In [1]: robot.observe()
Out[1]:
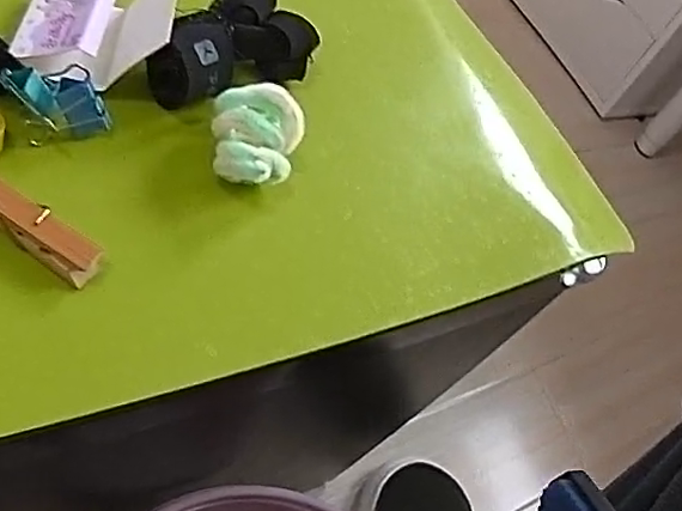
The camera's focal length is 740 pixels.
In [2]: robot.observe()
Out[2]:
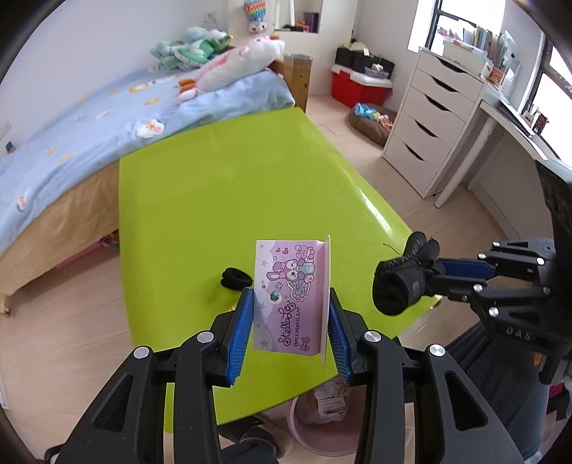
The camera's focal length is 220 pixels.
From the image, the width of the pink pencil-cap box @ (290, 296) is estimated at 1.5 inches.
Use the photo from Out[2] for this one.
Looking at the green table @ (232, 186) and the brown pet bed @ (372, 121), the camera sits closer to the green table.
